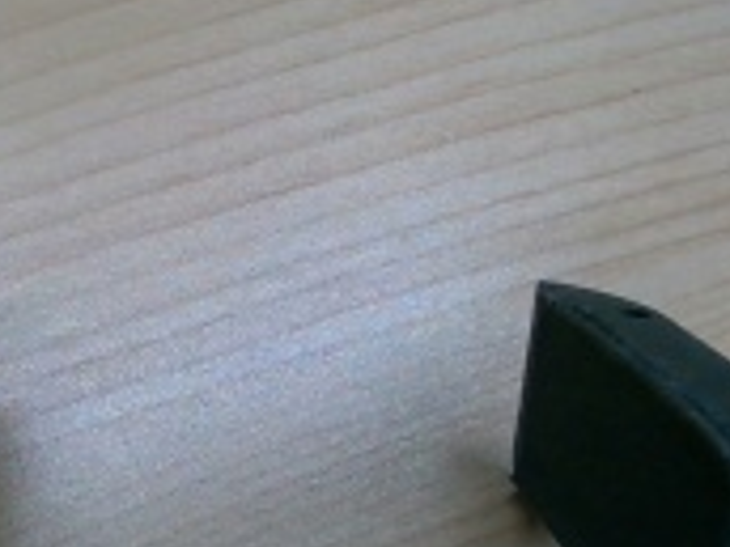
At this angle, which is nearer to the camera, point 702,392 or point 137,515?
point 702,392

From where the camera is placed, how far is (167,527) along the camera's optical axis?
0.10 metres

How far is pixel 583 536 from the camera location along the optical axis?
0.09 m

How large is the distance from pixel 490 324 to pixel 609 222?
2.6cm

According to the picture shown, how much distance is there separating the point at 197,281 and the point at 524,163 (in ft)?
0.17

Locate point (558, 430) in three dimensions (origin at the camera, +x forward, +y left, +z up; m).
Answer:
(0.093, -0.018, -0.015)

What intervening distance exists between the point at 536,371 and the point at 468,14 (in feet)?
0.26

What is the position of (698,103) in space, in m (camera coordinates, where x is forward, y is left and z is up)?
(0.154, -0.049, 0.026)

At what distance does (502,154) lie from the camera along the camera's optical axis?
14.2 cm

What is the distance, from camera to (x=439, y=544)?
0.11 meters

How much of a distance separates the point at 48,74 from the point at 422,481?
0.260ft

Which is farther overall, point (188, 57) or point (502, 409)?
point (188, 57)

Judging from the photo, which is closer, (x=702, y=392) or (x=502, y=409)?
(x=702, y=392)

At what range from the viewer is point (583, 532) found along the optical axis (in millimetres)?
89

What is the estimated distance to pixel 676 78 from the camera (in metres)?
0.16

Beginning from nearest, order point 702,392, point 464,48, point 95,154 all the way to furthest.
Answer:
point 702,392, point 95,154, point 464,48

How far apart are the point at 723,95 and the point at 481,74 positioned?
37 mm

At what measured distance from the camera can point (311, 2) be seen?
0.15 metres

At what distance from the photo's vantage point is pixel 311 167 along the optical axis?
0.438 ft

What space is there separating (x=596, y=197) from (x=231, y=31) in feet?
0.20

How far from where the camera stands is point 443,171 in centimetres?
13.8

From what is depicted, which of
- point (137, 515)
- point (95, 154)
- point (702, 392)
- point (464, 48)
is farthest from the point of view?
point (464, 48)

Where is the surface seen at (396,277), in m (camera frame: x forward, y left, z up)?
(0.127, -0.004, -0.001)
